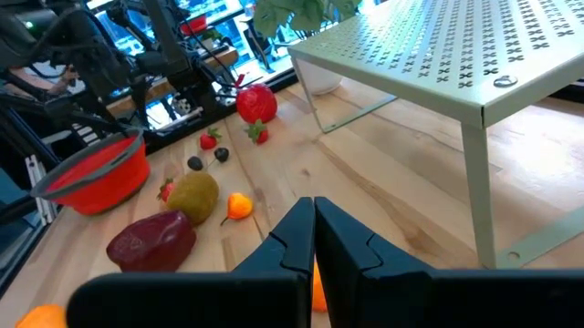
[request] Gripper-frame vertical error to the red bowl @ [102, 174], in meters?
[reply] 0.119 m down
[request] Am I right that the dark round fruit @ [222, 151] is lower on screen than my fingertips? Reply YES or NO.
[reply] NO
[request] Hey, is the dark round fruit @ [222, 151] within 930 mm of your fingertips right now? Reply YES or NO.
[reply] YES
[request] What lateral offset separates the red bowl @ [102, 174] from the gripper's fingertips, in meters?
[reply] 0.294 m to the left
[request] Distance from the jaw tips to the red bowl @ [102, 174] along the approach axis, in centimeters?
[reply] Approximately 31.4 cm
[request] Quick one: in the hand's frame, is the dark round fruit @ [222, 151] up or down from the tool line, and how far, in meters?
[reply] 0.104 m down
